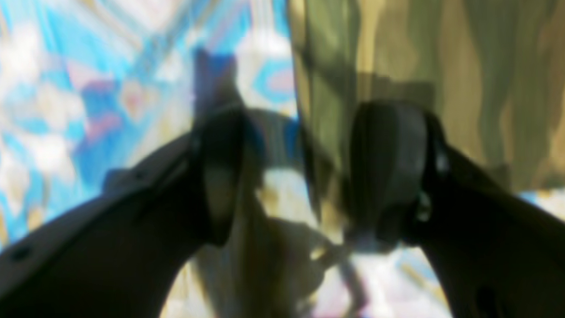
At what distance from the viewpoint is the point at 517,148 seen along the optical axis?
110 millimetres

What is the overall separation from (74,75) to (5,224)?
61 millimetres

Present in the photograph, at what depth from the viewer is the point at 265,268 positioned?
0.387 feet

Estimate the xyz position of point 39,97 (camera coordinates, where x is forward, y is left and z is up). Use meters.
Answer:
(0.111, 0.074, 0.019)

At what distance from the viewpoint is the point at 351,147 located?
107 mm

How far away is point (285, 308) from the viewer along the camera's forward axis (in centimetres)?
12.7

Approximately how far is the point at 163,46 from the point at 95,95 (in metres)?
0.027

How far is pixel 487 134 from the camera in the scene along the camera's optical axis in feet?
0.357

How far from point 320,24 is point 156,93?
2.13 inches

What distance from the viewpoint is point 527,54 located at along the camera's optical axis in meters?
0.100

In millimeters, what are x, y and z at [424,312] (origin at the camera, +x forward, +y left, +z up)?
(124, -53, -57)

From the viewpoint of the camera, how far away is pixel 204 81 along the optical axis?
106 mm

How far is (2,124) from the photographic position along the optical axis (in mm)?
115

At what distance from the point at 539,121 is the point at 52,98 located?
15.9 centimetres

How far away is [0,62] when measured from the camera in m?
0.108

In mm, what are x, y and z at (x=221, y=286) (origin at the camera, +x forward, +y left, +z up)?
(128, 22, -46)

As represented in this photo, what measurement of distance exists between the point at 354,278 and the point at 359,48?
0.076 meters

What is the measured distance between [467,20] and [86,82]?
0.118 meters
